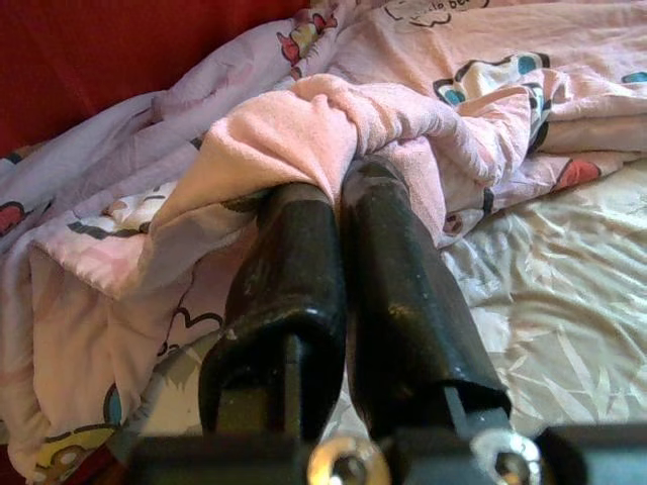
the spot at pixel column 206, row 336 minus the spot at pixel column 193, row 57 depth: -0.147 meters
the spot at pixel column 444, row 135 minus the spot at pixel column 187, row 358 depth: -0.212 meters
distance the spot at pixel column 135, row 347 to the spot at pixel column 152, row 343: 0.012 meters
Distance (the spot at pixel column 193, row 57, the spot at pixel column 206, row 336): 0.348 meters
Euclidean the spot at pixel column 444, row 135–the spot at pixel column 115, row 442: 0.349 meters
